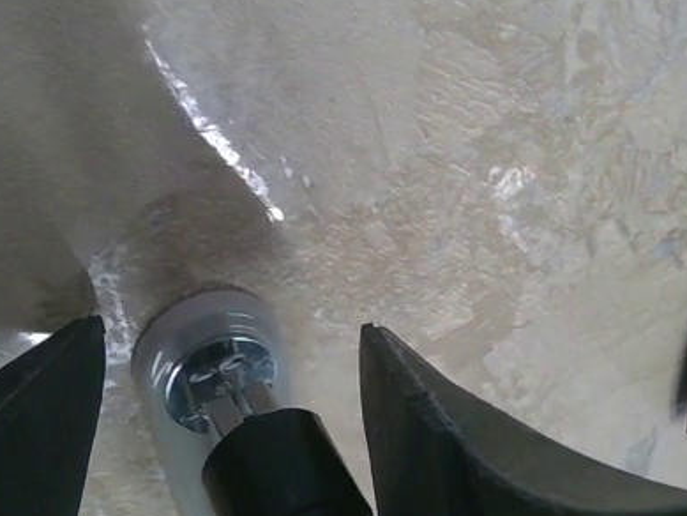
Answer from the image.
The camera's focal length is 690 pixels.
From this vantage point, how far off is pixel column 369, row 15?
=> 14.7 centimeters.
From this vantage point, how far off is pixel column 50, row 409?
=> 10.6 centimeters.
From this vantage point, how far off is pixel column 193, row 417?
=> 15.7 centimeters.
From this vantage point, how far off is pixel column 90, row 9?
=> 11.8 centimeters.
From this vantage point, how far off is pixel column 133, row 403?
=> 16.5 centimeters.
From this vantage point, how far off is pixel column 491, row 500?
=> 6.8 centimeters.
